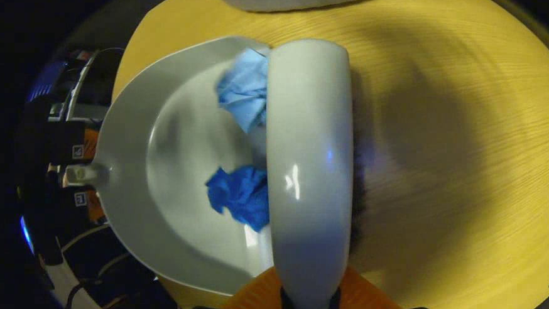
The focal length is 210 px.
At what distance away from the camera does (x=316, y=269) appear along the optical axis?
7.8 centimetres

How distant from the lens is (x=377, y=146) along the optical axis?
0.13 metres

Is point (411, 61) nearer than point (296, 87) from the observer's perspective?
No

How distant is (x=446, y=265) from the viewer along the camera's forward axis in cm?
9.9

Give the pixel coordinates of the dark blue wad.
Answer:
(240, 193)

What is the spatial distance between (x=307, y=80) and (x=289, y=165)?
4.2 centimetres

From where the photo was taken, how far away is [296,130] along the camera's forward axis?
83 mm

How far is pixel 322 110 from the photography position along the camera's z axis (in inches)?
3.21

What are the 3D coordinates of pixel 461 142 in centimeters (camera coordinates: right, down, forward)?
(12.8, -1.9, 10.2)

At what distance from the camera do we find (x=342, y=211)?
0.264 feet

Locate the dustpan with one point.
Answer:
(167,166)

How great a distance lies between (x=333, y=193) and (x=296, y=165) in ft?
0.06

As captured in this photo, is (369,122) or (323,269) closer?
(323,269)

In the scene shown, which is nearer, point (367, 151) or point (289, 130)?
point (289, 130)

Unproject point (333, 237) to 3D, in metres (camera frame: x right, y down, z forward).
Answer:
(0.025, 0.039, 0.079)

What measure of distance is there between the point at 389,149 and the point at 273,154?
8.6 cm

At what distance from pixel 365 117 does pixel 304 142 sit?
7.6 centimetres

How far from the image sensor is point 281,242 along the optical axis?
8.5 centimetres

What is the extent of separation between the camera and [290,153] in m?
0.08
